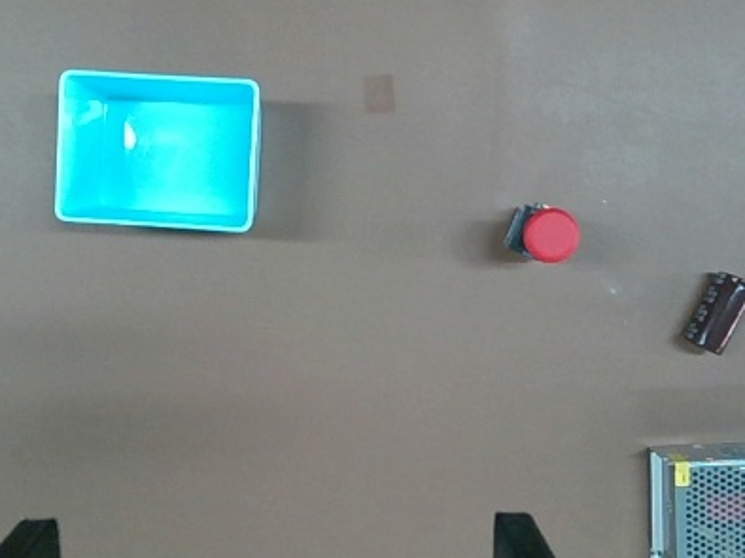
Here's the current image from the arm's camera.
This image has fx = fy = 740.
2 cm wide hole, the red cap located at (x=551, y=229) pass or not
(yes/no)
No
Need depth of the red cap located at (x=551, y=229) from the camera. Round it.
51 cm
